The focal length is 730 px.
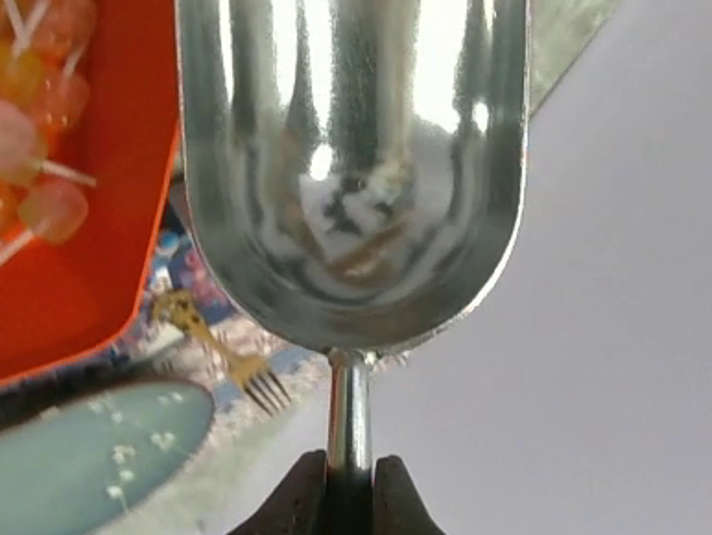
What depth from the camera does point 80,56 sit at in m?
0.235

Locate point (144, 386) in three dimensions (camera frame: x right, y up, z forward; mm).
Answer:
(-137, -77, 468)

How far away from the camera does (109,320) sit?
0.274 metres

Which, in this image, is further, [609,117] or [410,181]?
[609,117]

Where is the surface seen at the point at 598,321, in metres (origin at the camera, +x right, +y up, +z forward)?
(0.170, -0.038, 0.507)

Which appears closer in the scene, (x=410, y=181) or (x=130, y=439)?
(x=410, y=181)

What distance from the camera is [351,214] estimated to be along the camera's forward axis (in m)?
0.128

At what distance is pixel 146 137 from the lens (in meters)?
0.228

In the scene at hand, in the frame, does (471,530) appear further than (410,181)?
Yes

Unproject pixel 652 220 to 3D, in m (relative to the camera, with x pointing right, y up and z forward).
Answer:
(0.191, 0.030, 0.470)

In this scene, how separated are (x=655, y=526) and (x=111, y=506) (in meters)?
0.413

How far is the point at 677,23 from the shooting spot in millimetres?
440

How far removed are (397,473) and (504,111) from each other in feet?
0.219

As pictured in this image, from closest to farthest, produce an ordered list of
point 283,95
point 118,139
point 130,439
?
point 283,95
point 118,139
point 130,439

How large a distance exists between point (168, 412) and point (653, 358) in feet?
1.105

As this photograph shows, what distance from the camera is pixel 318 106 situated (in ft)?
0.415

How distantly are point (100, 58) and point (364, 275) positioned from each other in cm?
15.0

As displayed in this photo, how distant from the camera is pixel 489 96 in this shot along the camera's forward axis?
0.129 m

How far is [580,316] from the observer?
0.517 m

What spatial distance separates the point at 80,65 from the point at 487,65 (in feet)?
0.522

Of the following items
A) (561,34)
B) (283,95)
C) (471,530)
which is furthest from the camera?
(471,530)

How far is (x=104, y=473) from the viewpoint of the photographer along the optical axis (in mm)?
529
